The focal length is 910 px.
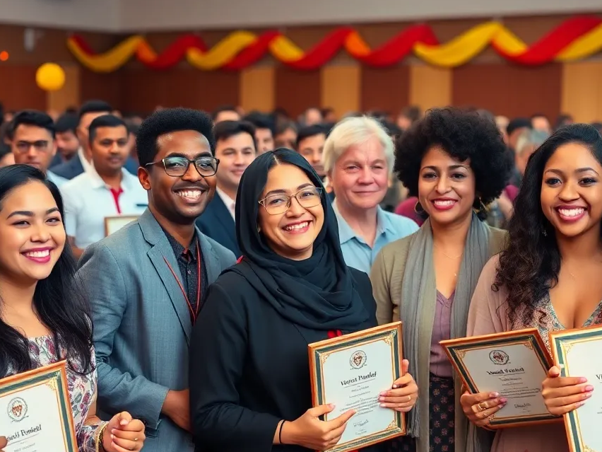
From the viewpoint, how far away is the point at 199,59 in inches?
752

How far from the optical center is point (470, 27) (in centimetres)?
1594

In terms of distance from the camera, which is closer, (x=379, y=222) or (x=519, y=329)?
(x=519, y=329)

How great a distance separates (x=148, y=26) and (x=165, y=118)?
1802 centimetres

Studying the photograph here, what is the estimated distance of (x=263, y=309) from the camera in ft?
8.43

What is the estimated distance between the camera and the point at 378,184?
3678mm

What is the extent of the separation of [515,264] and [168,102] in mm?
18052

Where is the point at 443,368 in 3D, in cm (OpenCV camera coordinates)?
(47, 47, 301)

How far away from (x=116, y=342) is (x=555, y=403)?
4.20 feet

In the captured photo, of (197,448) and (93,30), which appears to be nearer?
(197,448)

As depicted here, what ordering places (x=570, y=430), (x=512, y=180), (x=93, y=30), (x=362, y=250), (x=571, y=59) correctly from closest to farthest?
(x=570, y=430), (x=362, y=250), (x=512, y=180), (x=571, y=59), (x=93, y=30)

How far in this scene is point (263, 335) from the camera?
256cm

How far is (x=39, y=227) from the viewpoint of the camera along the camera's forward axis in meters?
2.36

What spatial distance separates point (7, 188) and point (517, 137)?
792cm

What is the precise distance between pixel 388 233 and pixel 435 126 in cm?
66

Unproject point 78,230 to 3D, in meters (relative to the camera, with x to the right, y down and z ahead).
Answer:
(-1.33, 0.03, 5.40)

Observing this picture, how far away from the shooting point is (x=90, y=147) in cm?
608

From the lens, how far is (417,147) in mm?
3290

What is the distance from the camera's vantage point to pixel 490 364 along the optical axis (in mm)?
2662

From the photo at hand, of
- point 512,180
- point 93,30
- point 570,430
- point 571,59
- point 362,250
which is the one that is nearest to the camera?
point 570,430

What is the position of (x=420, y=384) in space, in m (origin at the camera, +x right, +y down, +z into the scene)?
(0.39, 0.52, 3.00)

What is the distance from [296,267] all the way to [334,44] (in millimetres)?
15149

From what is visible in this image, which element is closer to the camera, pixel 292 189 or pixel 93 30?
pixel 292 189
